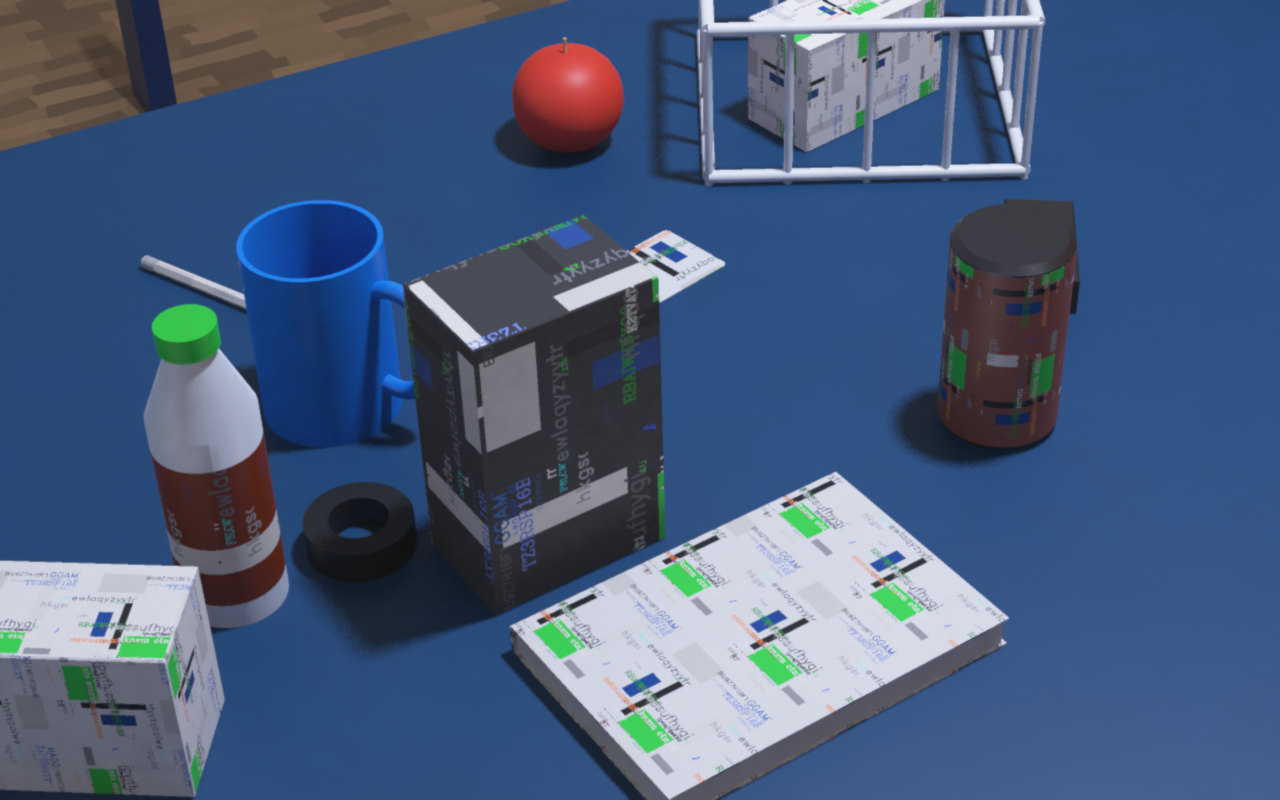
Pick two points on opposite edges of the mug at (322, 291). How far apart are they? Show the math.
Actual span ≈ 13.5 cm
Edges: (308, 201), (348, 443)
Span in the image = √((348 - 308)² + (443 - 201)²) = 245 px
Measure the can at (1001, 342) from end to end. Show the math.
Actual span ≈ 13.4 cm
Edges: (990, 448), (1017, 204)
Span in the image = √((1017 - 990)² + (448 - 204)²) = 245 px
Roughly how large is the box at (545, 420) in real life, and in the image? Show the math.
Actual span ≈ 18.1 cm
Edges: (525, 237), (564, 583)
Span in the image = √((564 - 525)² + (583 - 237)²) = 348 px
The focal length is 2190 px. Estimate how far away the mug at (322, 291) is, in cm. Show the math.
Depth = focal length · actual span / span in the image = 2190 · 13.5 / 245 = 120.7 cm
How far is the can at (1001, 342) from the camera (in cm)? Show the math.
Depth = focal length · actual span / span in the image = 2190 · 13.4 / 245 = 119.8 cm
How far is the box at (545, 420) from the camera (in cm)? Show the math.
Depth = focal length · actual span / span in the image = 2190 · 18.1 / 348 = 113.9 cm
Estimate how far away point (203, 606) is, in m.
1.022
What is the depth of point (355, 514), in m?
1.158
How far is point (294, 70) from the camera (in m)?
3.369
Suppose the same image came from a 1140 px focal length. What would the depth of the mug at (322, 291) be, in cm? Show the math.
Depth = focal length · actual span / span in the image = 1140 · 13.5 / 245 = 62.8 cm
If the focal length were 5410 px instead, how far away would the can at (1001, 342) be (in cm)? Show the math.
Depth = focal length · actual span / span in the image = 5410 · 13.4 / 245 = 295.9 cm
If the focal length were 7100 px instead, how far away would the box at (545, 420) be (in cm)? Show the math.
Depth = focal length · actual span / span in the image = 7100 · 18.1 / 348 = 369.3 cm
